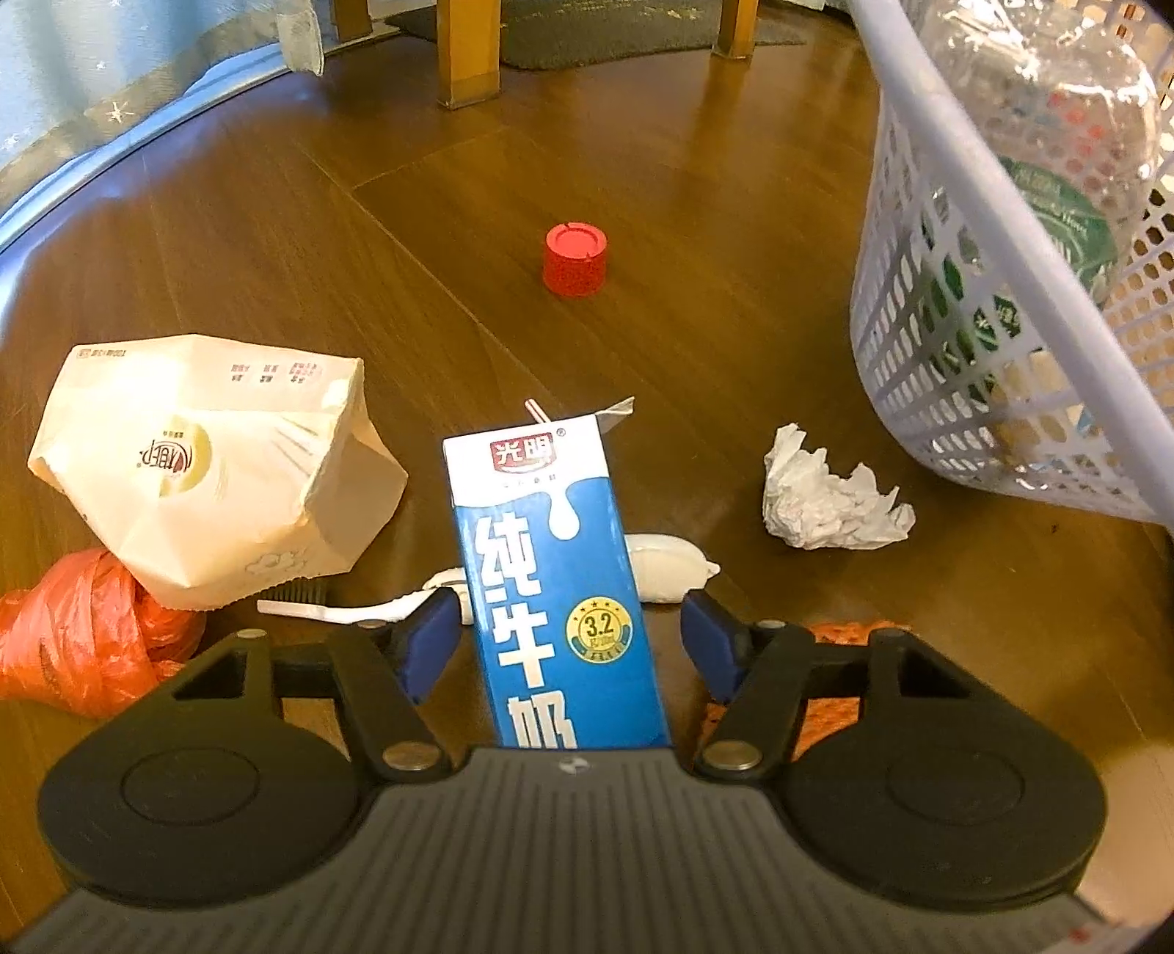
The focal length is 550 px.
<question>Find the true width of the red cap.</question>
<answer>roughly 3.1 cm</answer>
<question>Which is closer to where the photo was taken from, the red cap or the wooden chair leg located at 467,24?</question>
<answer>the red cap</answer>
